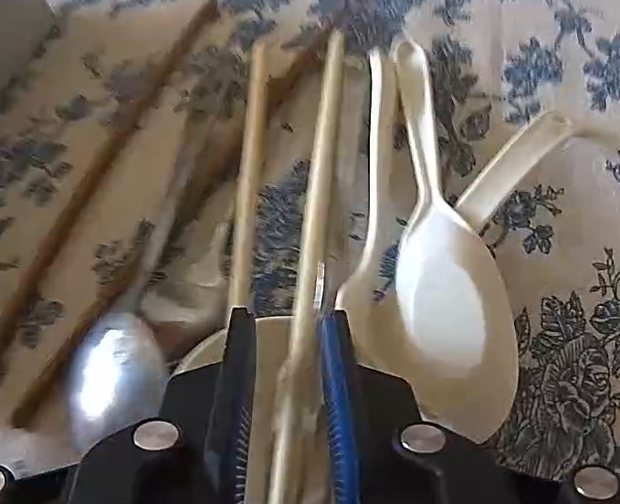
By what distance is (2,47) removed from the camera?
0.730 ft

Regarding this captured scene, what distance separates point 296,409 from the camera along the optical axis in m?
0.14

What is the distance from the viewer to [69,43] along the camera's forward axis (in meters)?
0.25

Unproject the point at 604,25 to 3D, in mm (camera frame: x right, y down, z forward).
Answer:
(139, -102, 221)

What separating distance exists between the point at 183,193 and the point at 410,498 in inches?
5.74

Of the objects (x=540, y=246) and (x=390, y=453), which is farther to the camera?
(x=540, y=246)

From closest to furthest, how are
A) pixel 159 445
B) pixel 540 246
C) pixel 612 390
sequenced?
pixel 159 445
pixel 612 390
pixel 540 246

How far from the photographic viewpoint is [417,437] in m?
0.08

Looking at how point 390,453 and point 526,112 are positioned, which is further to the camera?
point 526,112

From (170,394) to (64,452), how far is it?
0.282 feet

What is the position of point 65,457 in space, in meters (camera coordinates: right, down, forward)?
(-0.072, 0.064, 0.150)

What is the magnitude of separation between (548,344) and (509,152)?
0.06 meters

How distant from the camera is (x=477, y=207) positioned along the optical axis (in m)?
0.16

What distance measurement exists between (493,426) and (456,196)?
0.266 ft

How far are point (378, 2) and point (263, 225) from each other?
12.7 cm

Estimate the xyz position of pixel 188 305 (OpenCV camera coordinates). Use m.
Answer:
(-0.038, 0.017, 0.172)

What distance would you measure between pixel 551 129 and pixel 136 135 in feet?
0.51

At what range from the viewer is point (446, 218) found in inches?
5.95

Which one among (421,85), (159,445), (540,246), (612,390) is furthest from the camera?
(421,85)

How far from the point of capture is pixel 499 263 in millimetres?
170

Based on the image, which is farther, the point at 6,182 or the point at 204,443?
the point at 6,182

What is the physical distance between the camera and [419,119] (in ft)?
0.61

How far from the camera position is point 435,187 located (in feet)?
0.53
